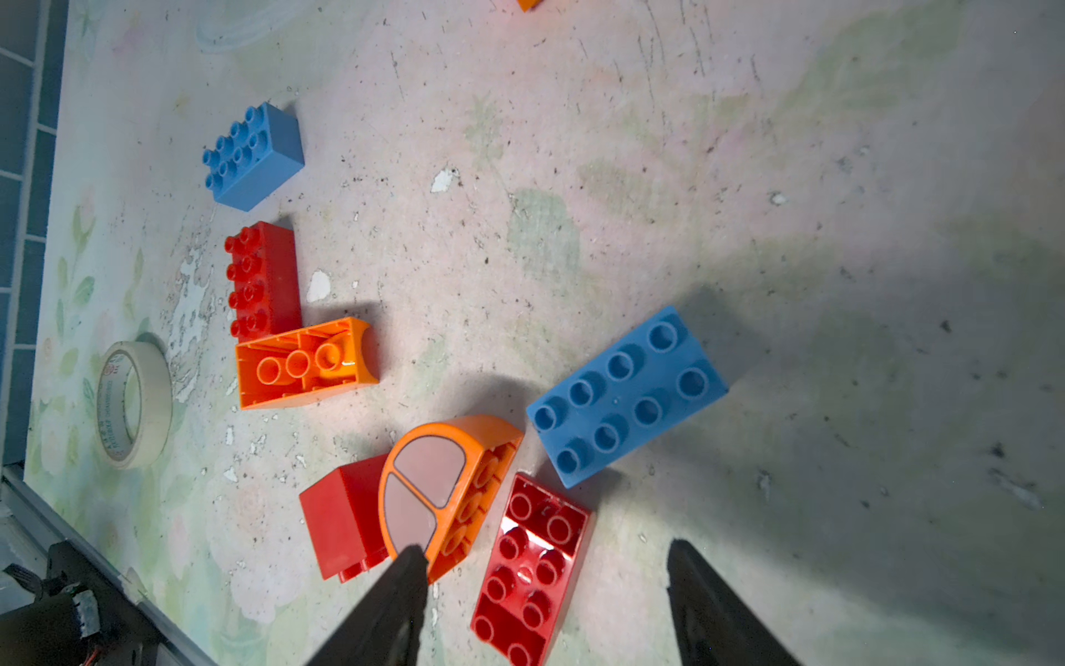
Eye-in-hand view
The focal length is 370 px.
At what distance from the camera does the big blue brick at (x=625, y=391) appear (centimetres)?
around 12.6 centimetres

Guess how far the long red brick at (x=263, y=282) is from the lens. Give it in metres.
around 0.217 metres

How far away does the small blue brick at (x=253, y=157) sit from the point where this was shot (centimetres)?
around 22.5 centimetres

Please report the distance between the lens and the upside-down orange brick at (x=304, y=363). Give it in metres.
around 0.196 metres

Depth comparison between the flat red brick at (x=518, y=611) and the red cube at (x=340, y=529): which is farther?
the red cube

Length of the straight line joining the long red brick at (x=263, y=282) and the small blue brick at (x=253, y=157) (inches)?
around 2.9 inches

